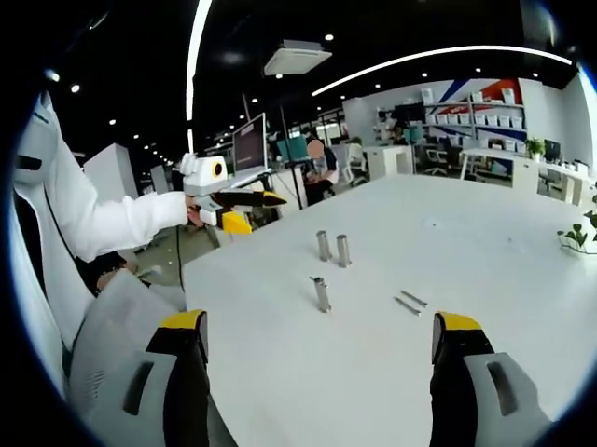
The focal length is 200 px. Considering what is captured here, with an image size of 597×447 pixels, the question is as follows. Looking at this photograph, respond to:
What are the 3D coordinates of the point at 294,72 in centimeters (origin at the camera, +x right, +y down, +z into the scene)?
(-33.2, -299.2, 292.0)

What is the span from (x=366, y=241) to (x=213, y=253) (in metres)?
0.46

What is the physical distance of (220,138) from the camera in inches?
180.83

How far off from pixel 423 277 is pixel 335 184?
2.71 m

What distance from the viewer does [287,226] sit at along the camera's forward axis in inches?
25.47

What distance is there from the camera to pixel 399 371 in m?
0.17

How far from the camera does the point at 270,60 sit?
2266 millimetres

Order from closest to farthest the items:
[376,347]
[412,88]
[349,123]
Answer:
[376,347], [412,88], [349,123]

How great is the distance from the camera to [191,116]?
11.805ft

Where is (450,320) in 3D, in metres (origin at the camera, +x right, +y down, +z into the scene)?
(0.067, 0.045, 0.070)

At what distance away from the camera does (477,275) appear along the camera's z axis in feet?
0.83

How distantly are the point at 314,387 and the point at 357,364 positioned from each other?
0.06 metres

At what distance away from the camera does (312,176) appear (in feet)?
8.83

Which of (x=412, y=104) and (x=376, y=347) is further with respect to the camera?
(x=412, y=104)

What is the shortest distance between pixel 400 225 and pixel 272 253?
0.35 meters

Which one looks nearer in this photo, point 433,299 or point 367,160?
point 433,299

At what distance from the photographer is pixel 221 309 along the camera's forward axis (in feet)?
1.07

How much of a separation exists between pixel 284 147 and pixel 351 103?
490.5 centimetres

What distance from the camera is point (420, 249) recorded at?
37.7cm

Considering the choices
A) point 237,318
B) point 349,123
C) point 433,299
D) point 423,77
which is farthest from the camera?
point 349,123

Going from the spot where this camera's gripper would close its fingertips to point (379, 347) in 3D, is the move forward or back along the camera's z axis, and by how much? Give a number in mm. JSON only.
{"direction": "forward", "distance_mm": 80}

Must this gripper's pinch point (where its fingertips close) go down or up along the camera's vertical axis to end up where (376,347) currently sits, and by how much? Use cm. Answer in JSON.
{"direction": "down", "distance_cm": 9.1}

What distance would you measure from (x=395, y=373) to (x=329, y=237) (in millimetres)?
388

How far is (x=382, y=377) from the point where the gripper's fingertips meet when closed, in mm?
139

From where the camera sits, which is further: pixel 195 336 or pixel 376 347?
pixel 376 347

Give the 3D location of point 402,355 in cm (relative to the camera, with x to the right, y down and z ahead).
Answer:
(11.1, 15.6, 18.5)

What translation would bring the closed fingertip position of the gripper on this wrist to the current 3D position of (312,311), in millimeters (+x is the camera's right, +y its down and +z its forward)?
(-2, 72, 167)
